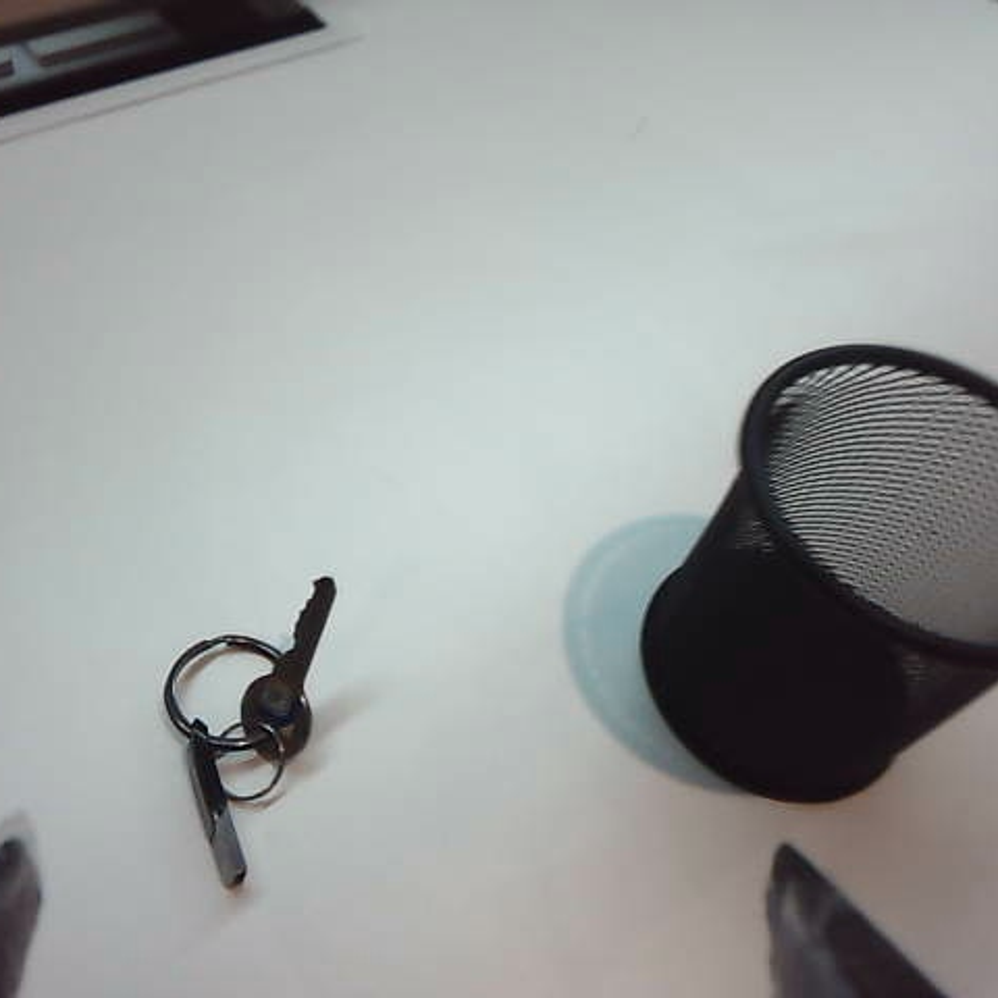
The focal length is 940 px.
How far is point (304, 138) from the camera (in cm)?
41.3
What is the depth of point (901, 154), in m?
0.48
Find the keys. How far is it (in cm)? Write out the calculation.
Location: (246, 724)
Edges: (167, 711), (308, 737)
Apparent span = sqrt((308 - 167)**2 + (737 - 711)**2) = 143 px
Physical span ~ 3.9 cm
Depth = focal length * physical span / apparent span = 940 * 3.9 / 143 = 25.6 cm
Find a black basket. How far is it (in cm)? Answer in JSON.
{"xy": [886, 572], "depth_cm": 27.7}
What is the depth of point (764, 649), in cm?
22.9
